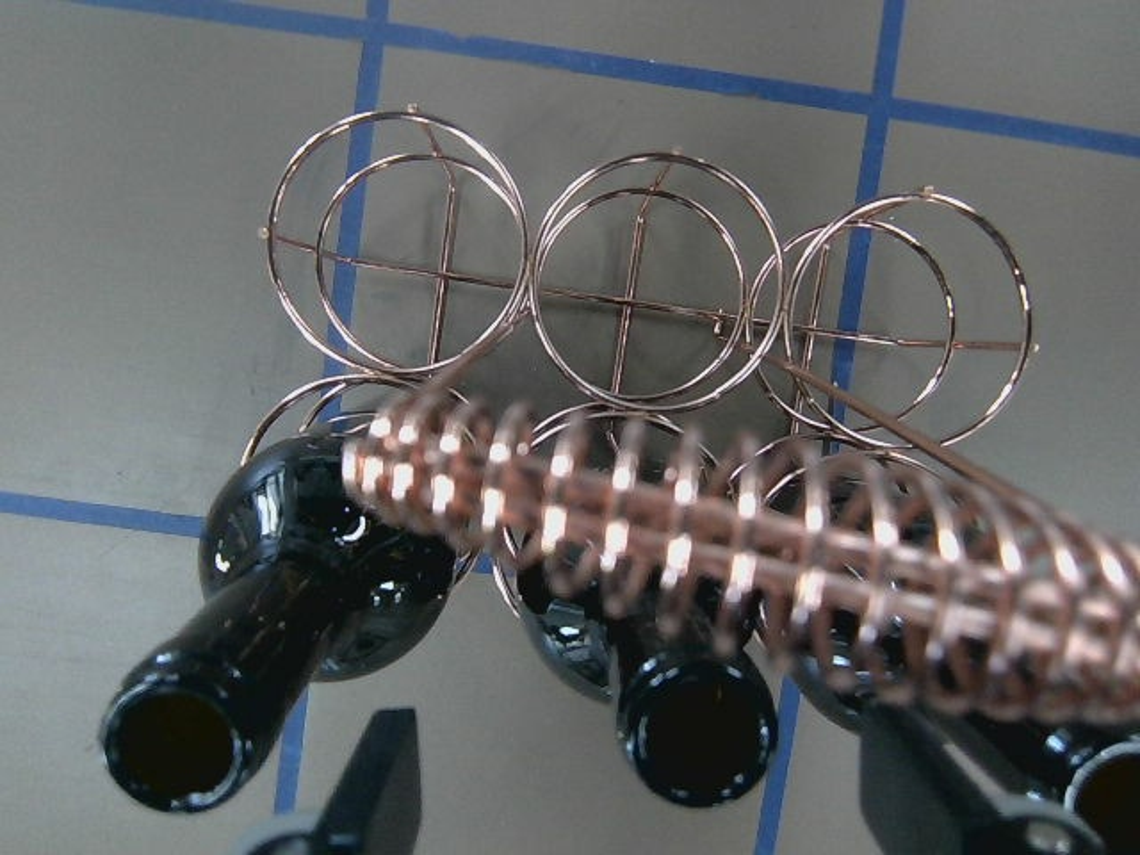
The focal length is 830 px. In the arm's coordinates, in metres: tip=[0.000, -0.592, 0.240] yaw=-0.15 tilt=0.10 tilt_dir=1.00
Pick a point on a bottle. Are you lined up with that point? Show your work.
Bottle: pixel (317, 588)
Going straight down, the gripper lands at: (635, 728)
Gap right in the picture ≈ -0.069 m
Gap up in the picture ≈ 0.023 m
Picture right, in the arm's axes = (cos(yaw), sin(yaw)) = (cos(-0.15), sin(-0.15)) = (0.989, -0.149)
Picture up, in the arm's axes = (-sin(yaw), cos(yaw)) = (0.149, 0.989)
Move = gap right × picture right + gap up × picture up = -0.069 × (0.989, -0.149) + 0.023 × (0.149, 0.989) = (-0.065, 0.033) m
Target = tip + move = (0.000, -0.592) + (-0.065, 0.033) = (-0.065, -0.559) m
Length of the move = √((-0.065)² + 0.033²) = 0.073 m
Lined up (within 0.02 m)? 0.073 ≥ 0.02, so no
